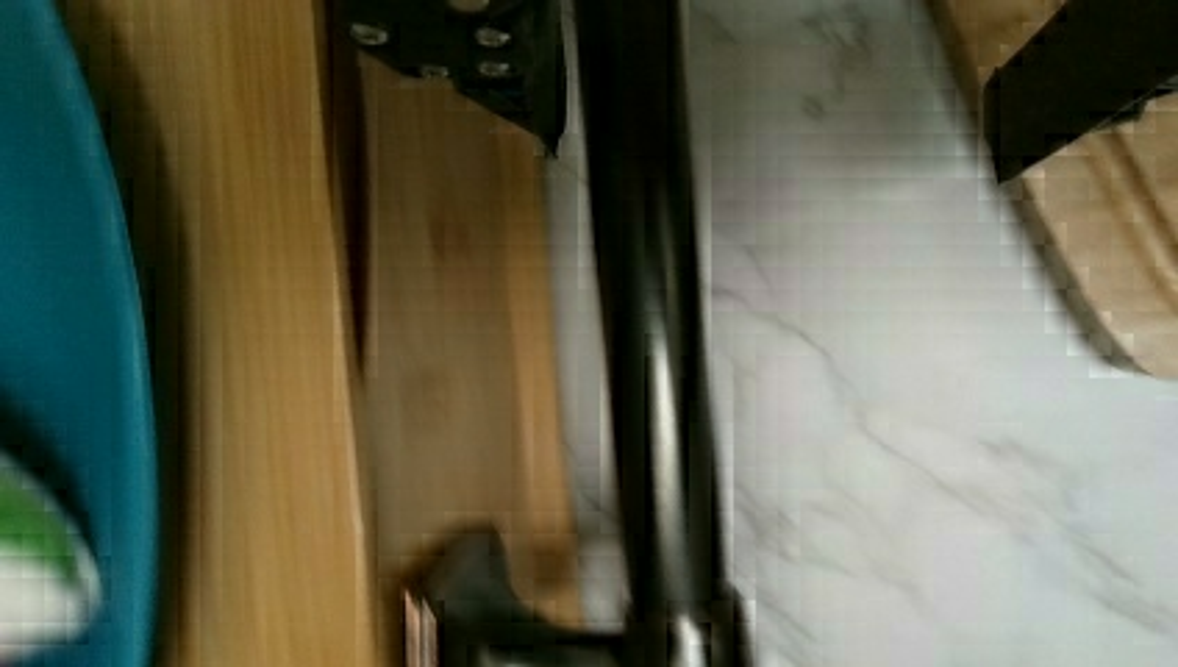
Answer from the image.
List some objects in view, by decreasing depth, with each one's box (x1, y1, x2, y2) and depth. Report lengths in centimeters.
wooden cutting board: [928, 0, 1178, 378]; 21.4 cm
wooden cutting board: [61, 0, 575, 667]; 13.8 cm
blue bowl: [0, 0, 158, 667]; 13.2 cm
green and white object: [0, 456, 100, 664]; 12.2 cm

